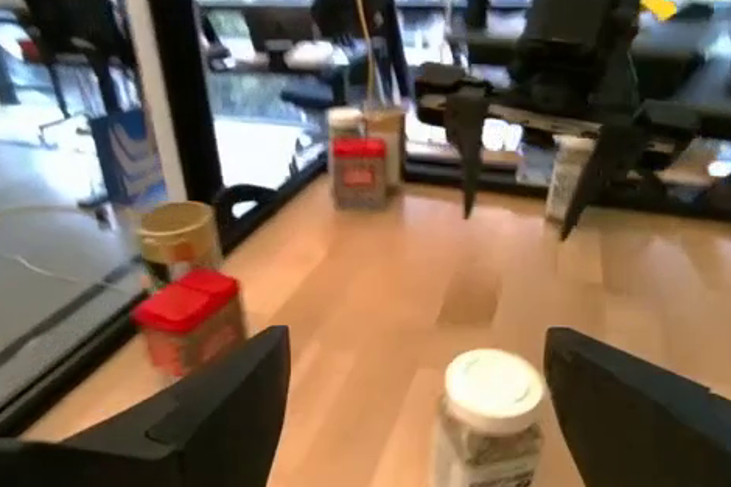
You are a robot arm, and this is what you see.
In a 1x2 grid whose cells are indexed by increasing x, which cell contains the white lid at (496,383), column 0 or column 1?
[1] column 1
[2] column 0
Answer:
1
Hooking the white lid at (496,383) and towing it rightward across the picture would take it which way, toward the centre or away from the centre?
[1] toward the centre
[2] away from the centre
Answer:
2
